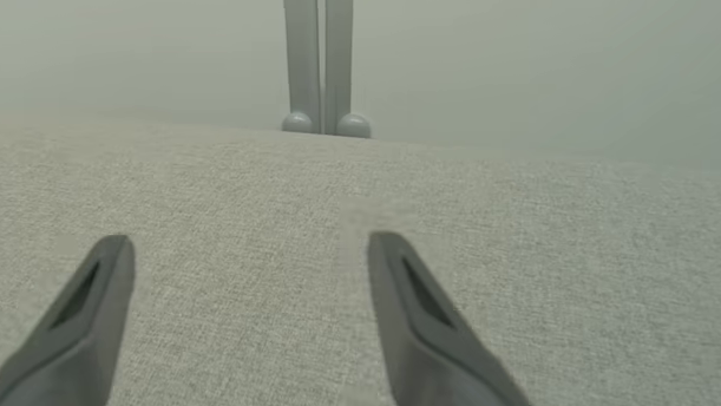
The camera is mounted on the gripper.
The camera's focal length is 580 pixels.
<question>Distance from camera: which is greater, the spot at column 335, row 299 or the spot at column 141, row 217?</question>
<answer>the spot at column 141, row 217</answer>
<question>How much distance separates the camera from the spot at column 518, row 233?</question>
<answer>about 30.4 cm</answer>
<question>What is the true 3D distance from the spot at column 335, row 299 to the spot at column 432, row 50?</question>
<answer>about 47.5 cm</answer>
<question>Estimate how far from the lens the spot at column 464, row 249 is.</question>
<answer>about 28.8 cm</answer>
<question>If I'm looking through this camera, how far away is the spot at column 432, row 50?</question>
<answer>about 67.0 cm</answer>
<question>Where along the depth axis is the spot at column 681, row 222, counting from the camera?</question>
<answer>about 32.1 cm</answer>
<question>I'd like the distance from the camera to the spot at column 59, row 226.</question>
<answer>about 29.0 cm</answer>
